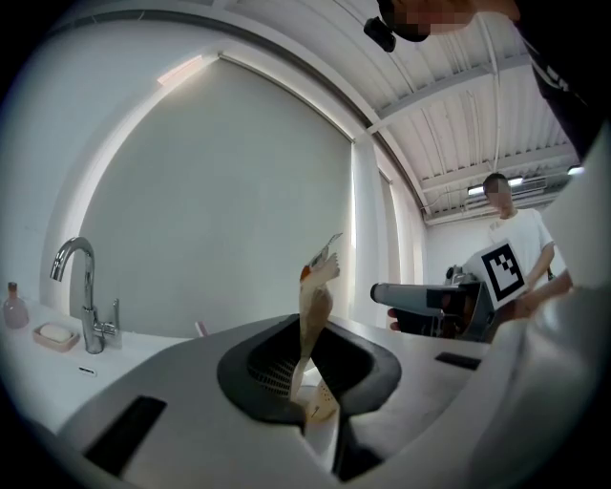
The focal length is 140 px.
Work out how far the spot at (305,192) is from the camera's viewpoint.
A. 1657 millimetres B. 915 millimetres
B.
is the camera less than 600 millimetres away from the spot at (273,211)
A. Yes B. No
B.
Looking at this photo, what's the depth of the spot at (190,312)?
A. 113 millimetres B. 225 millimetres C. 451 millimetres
C.
